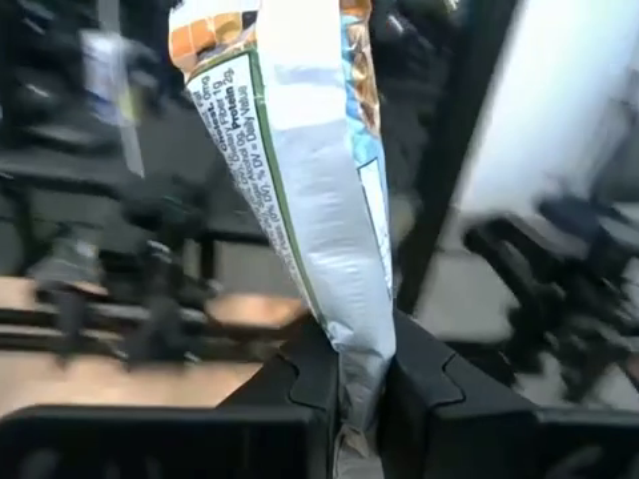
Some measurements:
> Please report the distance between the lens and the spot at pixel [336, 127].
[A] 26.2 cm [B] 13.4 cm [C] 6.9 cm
C
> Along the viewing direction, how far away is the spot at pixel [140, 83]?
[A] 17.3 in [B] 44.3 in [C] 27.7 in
B
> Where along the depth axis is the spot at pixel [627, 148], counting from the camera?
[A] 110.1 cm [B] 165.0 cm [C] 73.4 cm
A
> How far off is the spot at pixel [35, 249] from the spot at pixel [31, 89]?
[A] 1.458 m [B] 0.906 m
A
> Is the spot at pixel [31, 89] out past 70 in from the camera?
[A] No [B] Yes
A
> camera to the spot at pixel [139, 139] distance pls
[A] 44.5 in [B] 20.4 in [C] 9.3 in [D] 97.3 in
A
